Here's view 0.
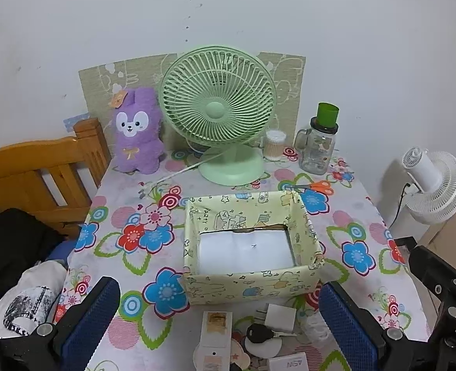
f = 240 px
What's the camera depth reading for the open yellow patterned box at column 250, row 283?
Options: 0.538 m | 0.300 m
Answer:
0.300 m
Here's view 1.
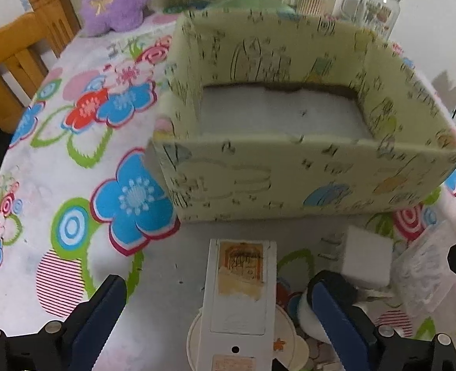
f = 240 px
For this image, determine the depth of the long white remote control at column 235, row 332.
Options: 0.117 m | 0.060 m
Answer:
0.117 m
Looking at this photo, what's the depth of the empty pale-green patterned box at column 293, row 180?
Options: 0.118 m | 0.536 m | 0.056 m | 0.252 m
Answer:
0.118 m
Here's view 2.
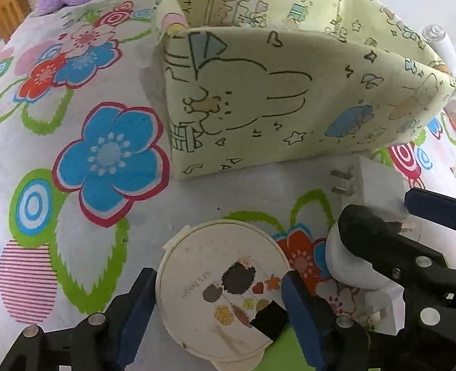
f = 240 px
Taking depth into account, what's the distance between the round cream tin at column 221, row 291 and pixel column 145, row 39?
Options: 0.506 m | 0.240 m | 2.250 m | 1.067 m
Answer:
0.240 m
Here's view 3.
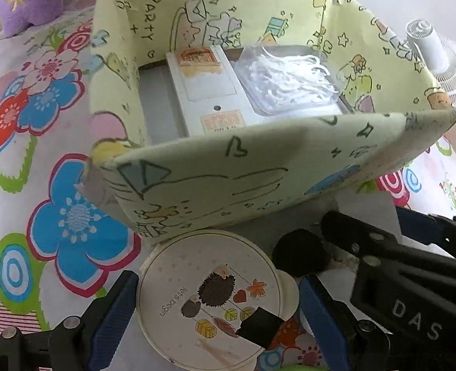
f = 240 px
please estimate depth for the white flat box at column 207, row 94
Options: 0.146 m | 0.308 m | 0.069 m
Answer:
0.146 m
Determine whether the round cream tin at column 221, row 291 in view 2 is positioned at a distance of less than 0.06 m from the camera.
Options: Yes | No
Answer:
No
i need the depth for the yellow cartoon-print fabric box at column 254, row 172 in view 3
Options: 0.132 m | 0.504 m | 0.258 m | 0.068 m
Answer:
0.068 m
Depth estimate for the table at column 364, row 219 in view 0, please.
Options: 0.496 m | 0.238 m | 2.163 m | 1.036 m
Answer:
0.496 m
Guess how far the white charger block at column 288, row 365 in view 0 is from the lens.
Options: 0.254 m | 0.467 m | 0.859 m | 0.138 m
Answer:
0.254 m
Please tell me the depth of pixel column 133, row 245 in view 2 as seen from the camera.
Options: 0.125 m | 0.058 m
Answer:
0.125 m
